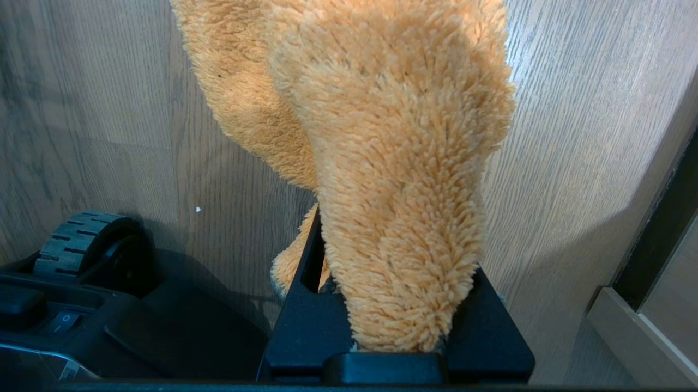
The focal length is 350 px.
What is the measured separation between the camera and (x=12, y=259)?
1.788 feet

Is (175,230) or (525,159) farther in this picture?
(175,230)

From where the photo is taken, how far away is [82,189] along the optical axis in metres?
0.492

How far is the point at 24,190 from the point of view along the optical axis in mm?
498

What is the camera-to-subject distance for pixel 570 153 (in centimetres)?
43.9

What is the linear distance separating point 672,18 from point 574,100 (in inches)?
4.86

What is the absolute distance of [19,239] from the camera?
530mm

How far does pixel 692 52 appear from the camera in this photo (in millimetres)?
394

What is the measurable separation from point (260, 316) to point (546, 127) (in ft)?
1.610

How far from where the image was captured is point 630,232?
472 millimetres

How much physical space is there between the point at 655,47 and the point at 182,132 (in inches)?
22.67

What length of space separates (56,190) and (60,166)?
41 mm

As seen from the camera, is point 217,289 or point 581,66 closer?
point 581,66

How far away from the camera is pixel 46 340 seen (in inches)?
11.20

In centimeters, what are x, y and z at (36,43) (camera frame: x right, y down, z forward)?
(-37.9, -18.3, 42.1)

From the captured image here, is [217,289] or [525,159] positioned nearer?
[525,159]

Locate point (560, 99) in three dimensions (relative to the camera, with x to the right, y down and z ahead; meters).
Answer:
(0.254, -0.114, 0.416)

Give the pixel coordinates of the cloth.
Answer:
[392,163]
